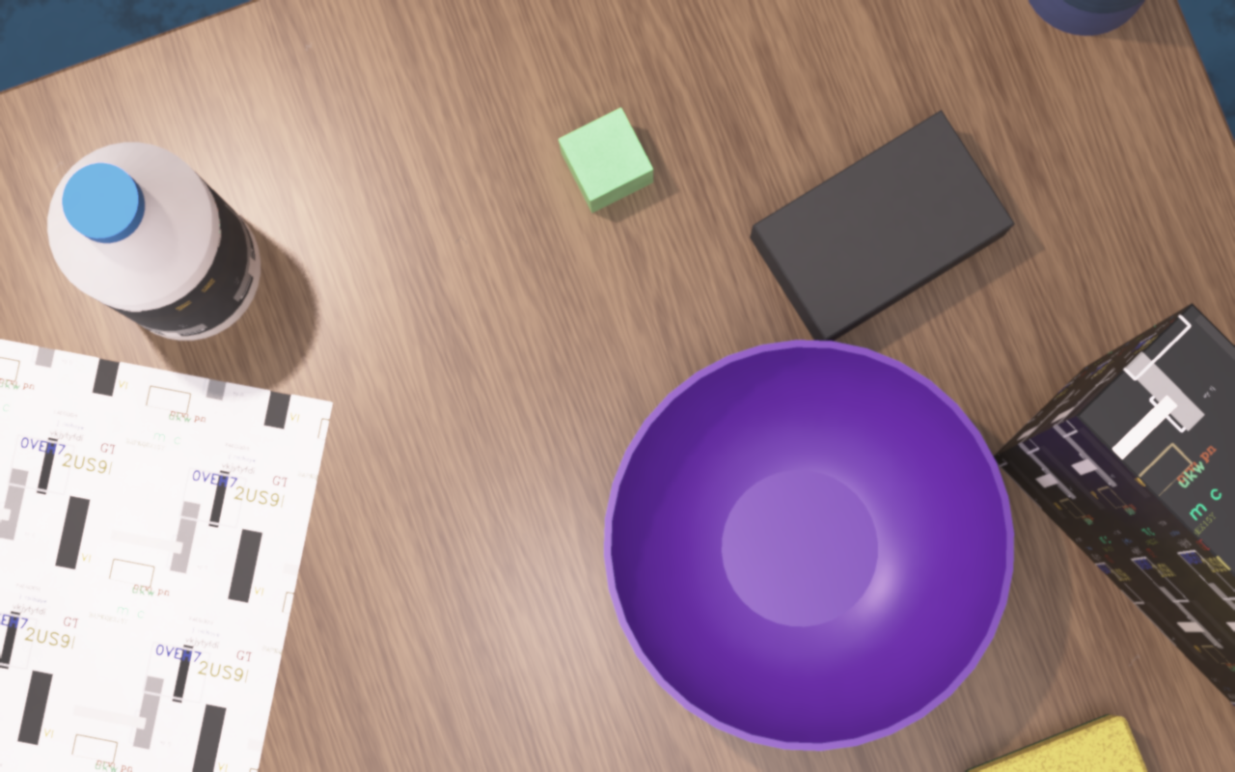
**Question:** Figure out the length of the box at pixel (881, 229).
A) 16 cm B) 10 cm
**Answer:** B

**Question:** Measure the bowl at pixel (809, 545) to the box at pixel (881, 229), straight line.
A) 22 cm B) 7 cm C) 10 cm D) 15 cm
**Answer:** D

**Question:** Quick check: width of the box at pixel (881, 229)?
A) 4 cm B) 6 cm C) 10 cm
**Answer:** B

**Question:** width check, the block at pixel (606, 160) vs 8 cm: is it wider
A) No B) Yes
**Answer:** A

**Question:** check: width of the bowl < 40 cm?
A) Yes B) No
**Answer:** A

